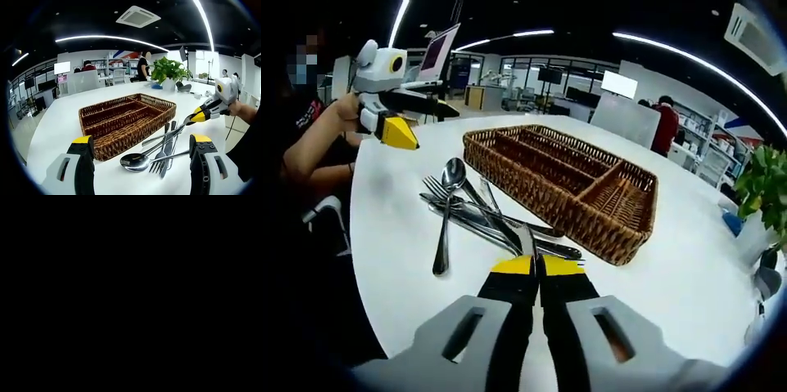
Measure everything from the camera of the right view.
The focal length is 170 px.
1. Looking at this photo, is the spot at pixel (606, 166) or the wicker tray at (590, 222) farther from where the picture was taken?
The spot at pixel (606, 166).
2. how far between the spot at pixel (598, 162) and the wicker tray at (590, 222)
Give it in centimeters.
18.2cm.
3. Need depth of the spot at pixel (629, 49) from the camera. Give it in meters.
2.892m.
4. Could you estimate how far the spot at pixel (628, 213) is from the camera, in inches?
10.5in.
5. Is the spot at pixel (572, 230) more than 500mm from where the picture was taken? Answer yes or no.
No.
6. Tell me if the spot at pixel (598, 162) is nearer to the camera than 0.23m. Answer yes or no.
No.
